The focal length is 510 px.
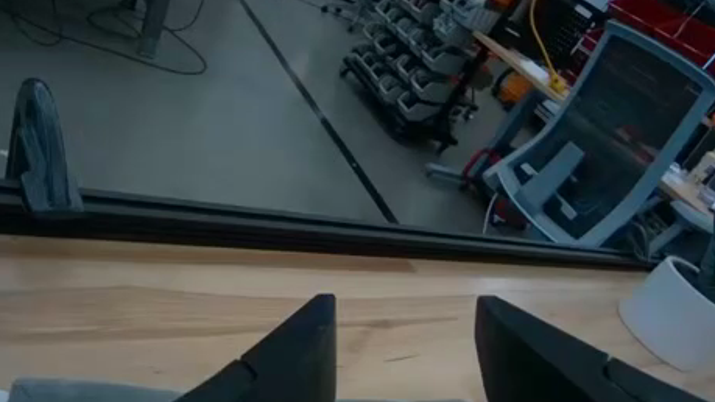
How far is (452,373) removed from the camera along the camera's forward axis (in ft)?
1.051

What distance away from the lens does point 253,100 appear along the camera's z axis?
2.636m

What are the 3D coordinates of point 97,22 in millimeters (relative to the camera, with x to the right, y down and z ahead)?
(-1253, -857, 2483)

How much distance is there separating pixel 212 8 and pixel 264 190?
2012mm

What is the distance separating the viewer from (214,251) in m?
0.305

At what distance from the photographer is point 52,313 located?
221 millimetres

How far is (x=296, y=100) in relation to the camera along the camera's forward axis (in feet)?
9.559

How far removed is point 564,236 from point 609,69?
0.546 metres

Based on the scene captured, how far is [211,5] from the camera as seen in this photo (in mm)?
3513

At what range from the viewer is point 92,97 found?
1964 millimetres

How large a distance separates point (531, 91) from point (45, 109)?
2675mm

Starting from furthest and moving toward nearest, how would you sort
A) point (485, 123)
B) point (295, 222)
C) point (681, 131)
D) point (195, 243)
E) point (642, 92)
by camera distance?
point (485, 123) → point (642, 92) → point (681, 131) → point (295, 222) → point (195, 243)

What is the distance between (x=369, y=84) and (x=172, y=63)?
130.5cm

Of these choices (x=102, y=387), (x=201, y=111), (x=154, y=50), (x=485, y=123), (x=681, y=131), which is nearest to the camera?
(x=102, y=387)

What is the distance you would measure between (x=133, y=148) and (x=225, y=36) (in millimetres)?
1584

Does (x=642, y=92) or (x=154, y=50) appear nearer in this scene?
(x=642, y=92)

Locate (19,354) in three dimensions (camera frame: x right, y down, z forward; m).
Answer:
(-0.137, 0.062, 0.200)

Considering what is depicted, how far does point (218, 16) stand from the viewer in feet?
11.177

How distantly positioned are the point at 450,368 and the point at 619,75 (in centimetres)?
155.0

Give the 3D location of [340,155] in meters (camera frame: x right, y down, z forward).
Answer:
(-0.088, -0.233, 2.616)

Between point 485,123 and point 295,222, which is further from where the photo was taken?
point 485,123

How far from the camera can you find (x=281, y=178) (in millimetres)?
2150
